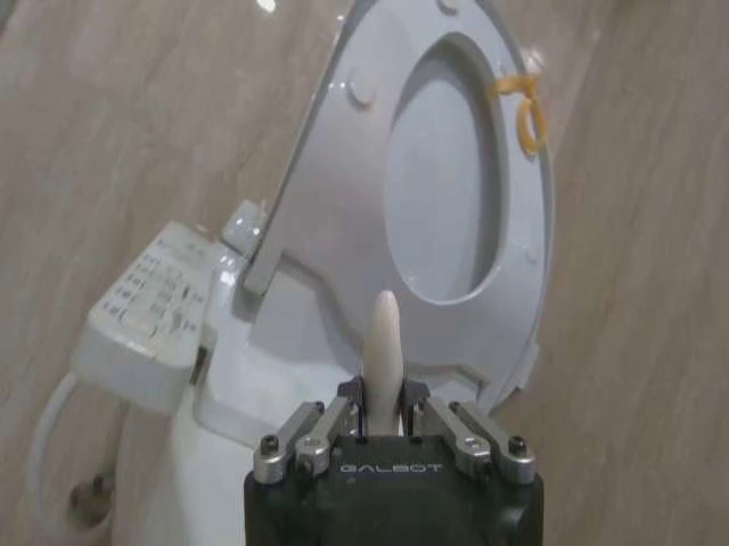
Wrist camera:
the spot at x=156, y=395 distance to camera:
8.9 in
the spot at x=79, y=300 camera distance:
21.5 in
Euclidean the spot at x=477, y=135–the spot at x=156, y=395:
20.6 in
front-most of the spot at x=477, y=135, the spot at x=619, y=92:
the spot at x=477, y=135
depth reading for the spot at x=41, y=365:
20.8 in
